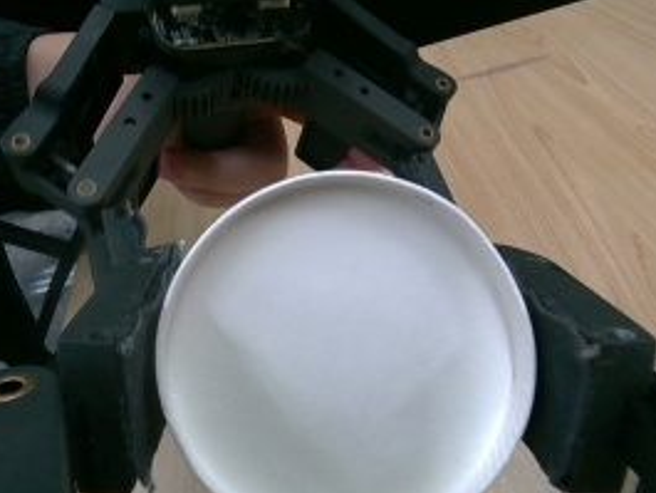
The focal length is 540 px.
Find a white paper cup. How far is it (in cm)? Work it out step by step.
Position in the image: (347, 343)
Endpoints: (182, 442), (510, 278)
Apparent size = √((510 − 182)² + (442 − 278)²) = 367 px
Real size ≈ 5.3 cm
Depth = focal length × real size / apparent size = 540 × 5.3 / 367 = 7.8 cm
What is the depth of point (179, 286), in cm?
7.9
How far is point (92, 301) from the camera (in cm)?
7.8
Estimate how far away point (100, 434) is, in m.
0.070
